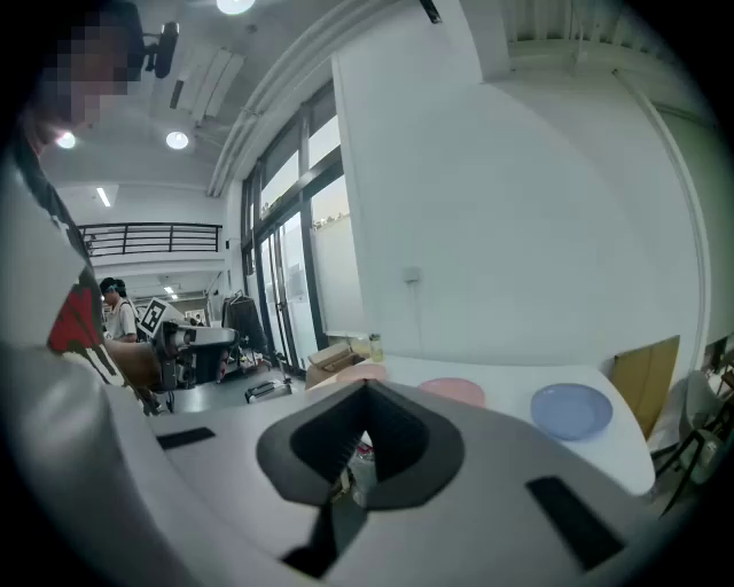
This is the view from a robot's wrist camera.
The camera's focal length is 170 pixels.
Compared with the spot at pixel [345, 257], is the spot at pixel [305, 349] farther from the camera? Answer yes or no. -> Yes
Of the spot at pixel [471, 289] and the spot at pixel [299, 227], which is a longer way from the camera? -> Farther: the spot at pixel [299, 227]
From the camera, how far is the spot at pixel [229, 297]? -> Roughly 2.83 m.
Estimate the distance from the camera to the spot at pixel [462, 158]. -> 0.72 m, roughly.
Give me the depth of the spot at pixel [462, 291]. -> The depth is 0.82 m.
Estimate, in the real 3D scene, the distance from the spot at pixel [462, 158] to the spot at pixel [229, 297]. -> My estimate is 3.91 m.
